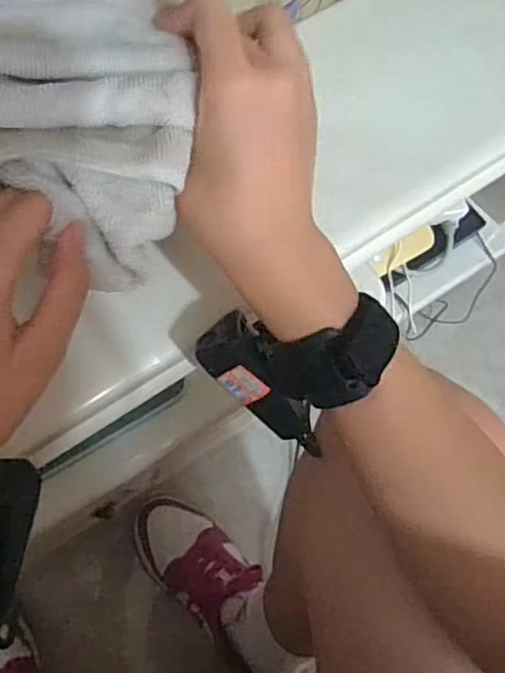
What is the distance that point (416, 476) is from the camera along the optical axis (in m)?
0.298

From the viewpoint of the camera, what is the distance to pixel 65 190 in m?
0.255

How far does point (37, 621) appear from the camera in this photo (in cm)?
71.0

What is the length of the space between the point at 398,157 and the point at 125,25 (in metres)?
0.227

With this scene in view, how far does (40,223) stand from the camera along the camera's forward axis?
23.9 cm

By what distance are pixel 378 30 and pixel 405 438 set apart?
0.320 metres

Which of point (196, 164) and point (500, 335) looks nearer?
point (196, 164)

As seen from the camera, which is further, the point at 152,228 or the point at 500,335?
the point at 500,335

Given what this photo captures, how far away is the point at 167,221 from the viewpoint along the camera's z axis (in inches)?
10.60

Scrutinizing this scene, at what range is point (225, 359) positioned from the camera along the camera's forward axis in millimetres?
319

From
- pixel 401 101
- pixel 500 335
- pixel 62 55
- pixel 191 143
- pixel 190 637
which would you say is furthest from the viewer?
pixel 500 335

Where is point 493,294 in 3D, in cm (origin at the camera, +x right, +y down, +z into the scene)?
(35.6, -6.8, 96.6)

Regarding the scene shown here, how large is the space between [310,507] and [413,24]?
1.192 ft

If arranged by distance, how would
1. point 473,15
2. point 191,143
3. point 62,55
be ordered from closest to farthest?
point 62,55
point 191,143
point 473,15

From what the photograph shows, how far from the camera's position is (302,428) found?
1.101ft

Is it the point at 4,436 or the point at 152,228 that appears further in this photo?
the point at 152,228

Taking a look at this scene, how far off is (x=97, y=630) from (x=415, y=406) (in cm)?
60.3

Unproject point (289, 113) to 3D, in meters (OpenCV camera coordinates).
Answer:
(0.016, -0.097, 0.261)

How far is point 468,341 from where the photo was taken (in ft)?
3.109

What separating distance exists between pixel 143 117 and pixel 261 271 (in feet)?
0.285

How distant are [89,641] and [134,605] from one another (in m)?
0.063

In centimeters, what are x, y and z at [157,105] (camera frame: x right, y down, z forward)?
(-4.1, -10.0, 25.2)

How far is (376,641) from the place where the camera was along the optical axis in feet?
1.245
